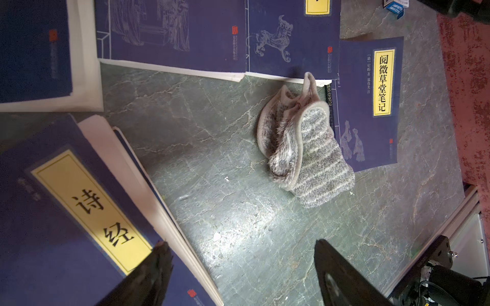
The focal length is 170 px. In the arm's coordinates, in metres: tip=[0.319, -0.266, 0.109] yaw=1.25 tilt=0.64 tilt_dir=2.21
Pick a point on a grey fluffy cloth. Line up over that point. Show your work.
Grey fluffy cloth: pixel (310, 169)
Spot straight below the gripper: (207, 205)
Offset right in the image ≈ 0.102 m
Offset up in the image ≈ 0.036 m
Image right, in the arm's axes = (cos(yaw), sin(yaw)) = (cos(1.25), sin(1.25)) = (0.315, 0.949)
Image up, in the arm's axes = (-sin(yaw), cos(yaw)) = (-0.949, 0.315)
Move = offset right · image right + offset up · image up = 0.102 · (0.315, 0.949) + 0.036 · (-0.949, 0.315) = (-0.002, 0.108) m
New position = tip + move = (0.319, -0.266) + (-0.002, 0.108) = (0.317, -0.158) m
Length of the move = √((-0.002)² + 0.108²) = 0.108 m
Lined up before the move (within 0.02 m)? 0.108 ≥ 0.02, so no
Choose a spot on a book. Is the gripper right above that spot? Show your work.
Book: pixel (366, 86)
Spot straight below the gripper: (207, 205)
Offset right in the image ≈ 0.242 m
Offset up in the image ≈ 0.152 m
Image right, in the arm's axes = (cos(yaw), sin(yaw)) = (cos(1.25), sin(1.25)) = (0.315, 0.949)
Image up, in the arm's axes = (-sin(yaw), cos(yaw)) = (-0.949, 0.315)
Move = offset right · image right + offset up · image up = 0.242 · (0.315, 0.949) + 0.152 · (-0.949, 0.315) = (-0.068, 0.278) m
New position = tip + move = (0.319, -0.266) + (-0.068, 0.278) = (0.251, 0.012) m
Length of the move = √((-0.068)² + 0.278²) = 0.286 m
Lined up (within 0.02 m)? 0.286 ≥ 0.02, so no
